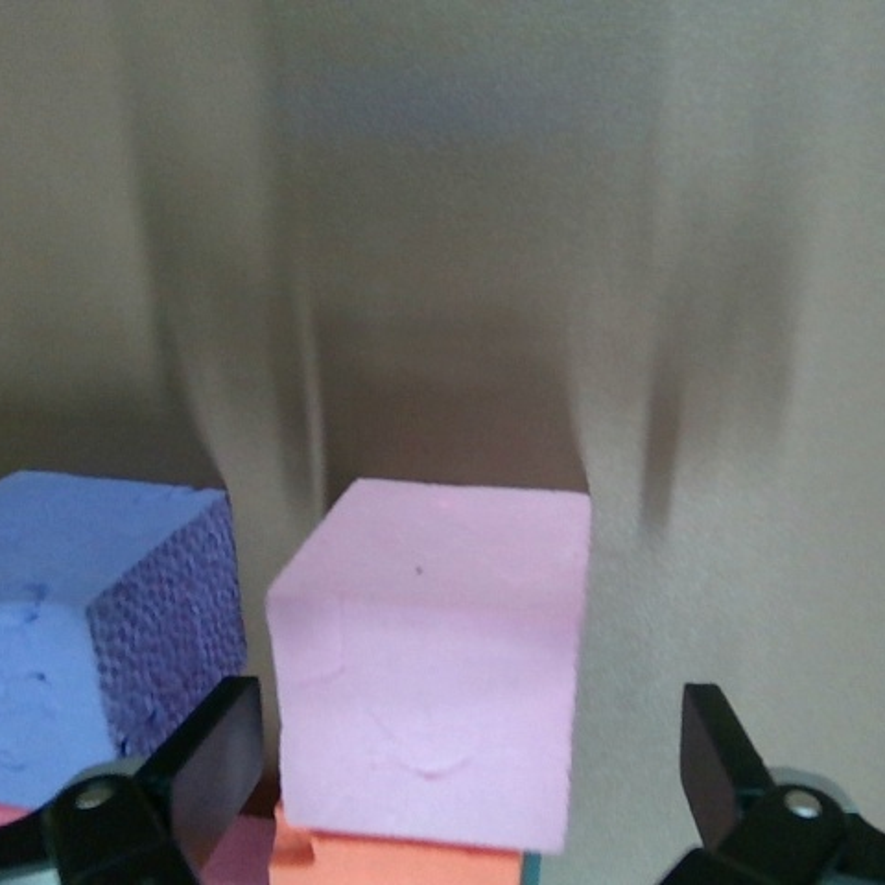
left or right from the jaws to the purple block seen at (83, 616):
Left.
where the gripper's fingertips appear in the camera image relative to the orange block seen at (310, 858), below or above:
Above.
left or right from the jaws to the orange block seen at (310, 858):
Left.
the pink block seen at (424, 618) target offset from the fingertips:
Left by 7 mm, up by 34 mm, back by 29 mm.
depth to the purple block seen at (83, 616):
143 mm.
